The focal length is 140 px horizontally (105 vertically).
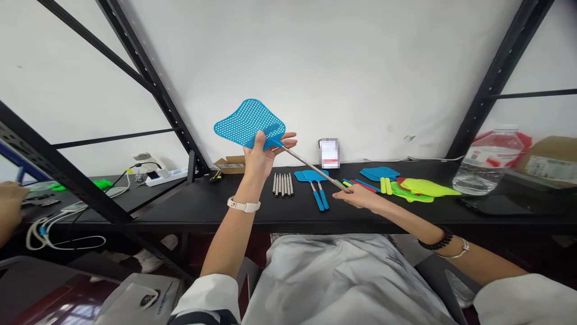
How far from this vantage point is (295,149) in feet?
2.135

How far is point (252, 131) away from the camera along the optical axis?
252 millimetres

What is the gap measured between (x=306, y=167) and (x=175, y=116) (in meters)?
0.623

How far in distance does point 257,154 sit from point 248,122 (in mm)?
80

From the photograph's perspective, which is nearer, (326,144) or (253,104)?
(253,104)

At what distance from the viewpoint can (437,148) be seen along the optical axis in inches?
24.04

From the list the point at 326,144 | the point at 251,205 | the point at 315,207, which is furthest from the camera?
the point at 326,144

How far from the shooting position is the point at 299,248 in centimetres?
42.6

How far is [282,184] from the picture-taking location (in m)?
0.527

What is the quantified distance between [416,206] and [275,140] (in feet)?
1.346

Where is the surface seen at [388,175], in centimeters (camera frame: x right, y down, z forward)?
(34.6, 5.6, 51.0)

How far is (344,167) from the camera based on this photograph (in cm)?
64.4

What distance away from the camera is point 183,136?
0.654m

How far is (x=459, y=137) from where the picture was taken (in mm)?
571

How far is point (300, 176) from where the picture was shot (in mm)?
567

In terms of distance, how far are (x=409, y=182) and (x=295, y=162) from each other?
1.339 ft

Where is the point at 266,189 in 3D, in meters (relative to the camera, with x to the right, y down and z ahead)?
(-0.087, 0.123, 0.507)

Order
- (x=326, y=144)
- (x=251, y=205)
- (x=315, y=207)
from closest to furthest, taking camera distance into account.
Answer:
(x=251, y=205) < (x=315, y=207) < (x=326, y=144)

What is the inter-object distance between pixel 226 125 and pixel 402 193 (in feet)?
1.598

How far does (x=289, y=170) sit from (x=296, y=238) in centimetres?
32.9

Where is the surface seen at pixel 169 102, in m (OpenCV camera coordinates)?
(-0.486, -0.317, 0.571)

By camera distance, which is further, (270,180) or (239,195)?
(270,180)
